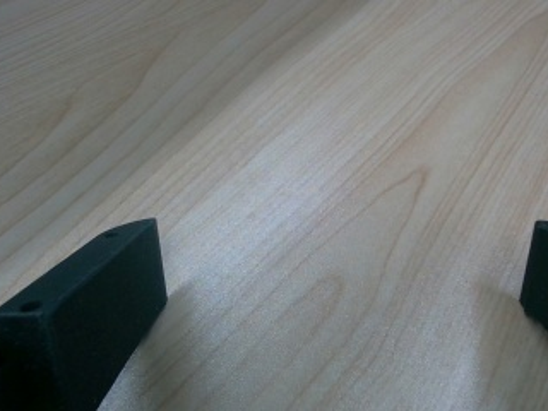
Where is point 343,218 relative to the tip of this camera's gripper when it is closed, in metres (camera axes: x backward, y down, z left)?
(-0.025, -0.003, -0.005)

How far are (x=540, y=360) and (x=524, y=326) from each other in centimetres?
1.3

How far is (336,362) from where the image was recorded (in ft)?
0.359

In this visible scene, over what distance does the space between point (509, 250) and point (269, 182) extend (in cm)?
9.2

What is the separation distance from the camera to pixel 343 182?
0.482 feet

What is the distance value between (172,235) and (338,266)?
0.061 m

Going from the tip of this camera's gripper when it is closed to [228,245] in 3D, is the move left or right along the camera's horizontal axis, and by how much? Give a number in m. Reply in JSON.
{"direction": "left", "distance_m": 0.037}

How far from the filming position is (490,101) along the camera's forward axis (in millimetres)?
168

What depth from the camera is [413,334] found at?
0.111 m

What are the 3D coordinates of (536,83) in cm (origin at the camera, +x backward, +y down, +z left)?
(-17.4, -6.2, -13.2)

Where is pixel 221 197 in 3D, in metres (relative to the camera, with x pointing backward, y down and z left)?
(-0.147, -0.003, 0.020)

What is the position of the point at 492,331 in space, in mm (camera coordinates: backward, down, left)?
(-106, 38, -66)

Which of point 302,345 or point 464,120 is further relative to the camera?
point 464,120

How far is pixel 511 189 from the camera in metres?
0.138

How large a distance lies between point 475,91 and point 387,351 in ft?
0.442

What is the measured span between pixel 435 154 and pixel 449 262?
0.166 ft

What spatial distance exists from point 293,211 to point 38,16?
0.694 feet

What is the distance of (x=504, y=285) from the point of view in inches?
4.60

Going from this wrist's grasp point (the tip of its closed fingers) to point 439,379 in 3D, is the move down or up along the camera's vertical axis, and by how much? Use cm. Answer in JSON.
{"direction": "down", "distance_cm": 4.3}

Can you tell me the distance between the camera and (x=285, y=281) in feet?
0.410

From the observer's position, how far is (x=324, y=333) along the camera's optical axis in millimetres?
115

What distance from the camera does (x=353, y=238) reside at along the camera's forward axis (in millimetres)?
132

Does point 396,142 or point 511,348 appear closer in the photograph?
point 511,348

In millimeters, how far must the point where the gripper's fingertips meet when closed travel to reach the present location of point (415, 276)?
33
